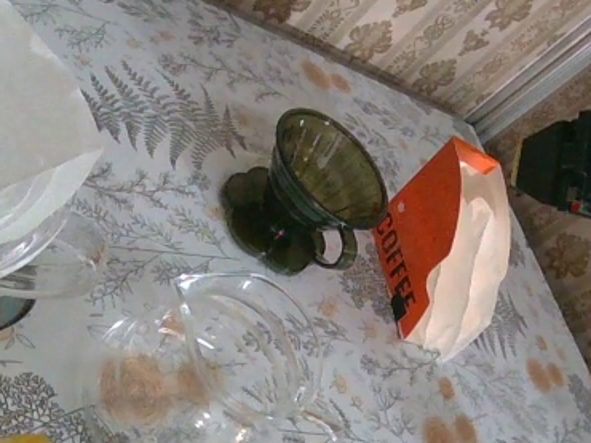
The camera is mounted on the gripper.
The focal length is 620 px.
The spot at pixel 112,224 sits 0.409m from the camera.
In this photo, of the spot at pixel 219,42 and the spot at pixel 224,370, the more distant one is the spot at pixel 219,42.
Of the spot at pixel 400,250 and the spot at pixel 56,227, the shallower in depth is the spot at pixel 56,227.
Comparing how far the spot at pixel 486,371 and the spot at pixel 572,69 are from the camera, the nearer is the spot at pixel 486,371.
The distance separating the spot at pixel 56,227 and the spot at pixel 112,224 is roughly 0.244m.
The Euclidean distance from the spot at pixel 219,42 to the spot at pixel 224,370 measures 0.334m.
